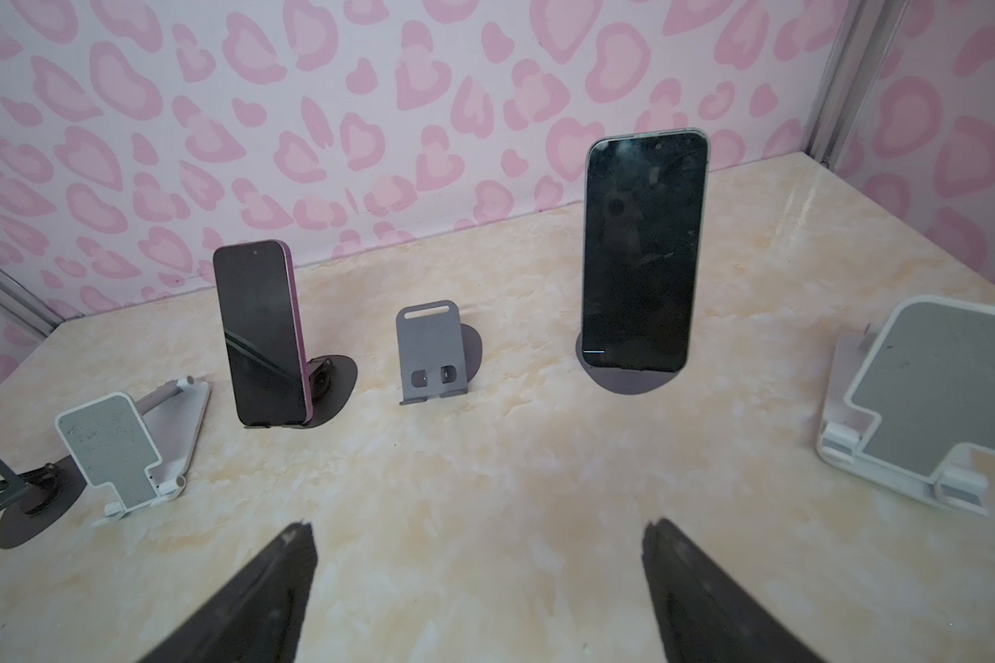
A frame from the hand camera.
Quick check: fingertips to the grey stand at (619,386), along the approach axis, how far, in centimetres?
19.1 centimetres
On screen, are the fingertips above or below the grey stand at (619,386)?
below
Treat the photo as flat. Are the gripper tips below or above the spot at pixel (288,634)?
above
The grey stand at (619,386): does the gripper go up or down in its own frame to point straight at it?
down
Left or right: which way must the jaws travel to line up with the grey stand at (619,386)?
right
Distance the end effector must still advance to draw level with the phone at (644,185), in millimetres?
188 millimetres
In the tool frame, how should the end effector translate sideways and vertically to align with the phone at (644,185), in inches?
4.3 inches to the right, then 2.2 inches up
